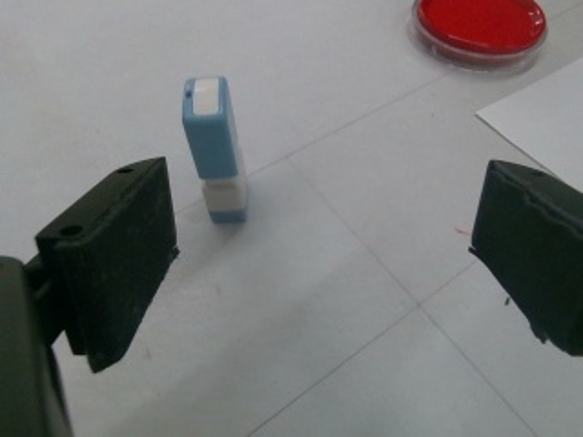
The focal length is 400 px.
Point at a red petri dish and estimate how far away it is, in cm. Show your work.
Location: (485, 33)
Edge pixels: (419, 34), (545, 34)
Size in the image = 545 - 419 = 126 px
Real size: about 7.2 cm
Distance from the camera = focal length * real size / size in the image = 400 * 7.2 / 126 = 22.9 cm
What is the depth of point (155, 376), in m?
0.137
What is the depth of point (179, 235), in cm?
16.8
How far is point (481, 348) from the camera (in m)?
0.145
